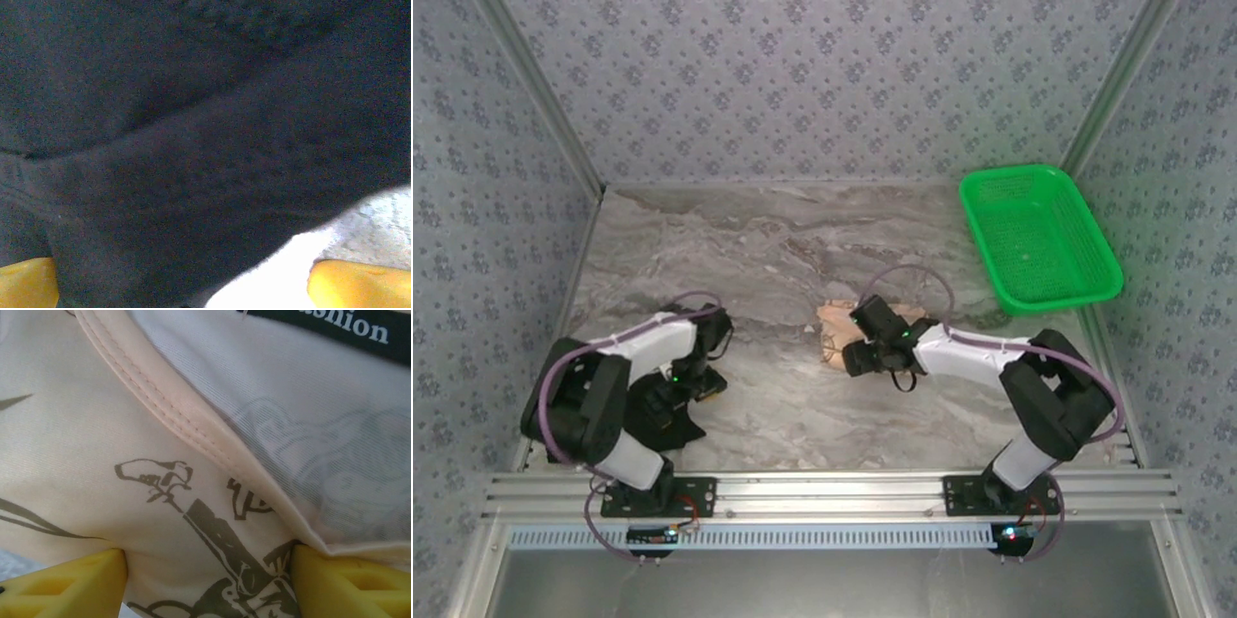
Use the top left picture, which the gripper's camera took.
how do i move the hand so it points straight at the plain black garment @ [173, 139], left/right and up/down 5 mm left, 50 mm up
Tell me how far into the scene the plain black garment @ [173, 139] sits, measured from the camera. 64 mm
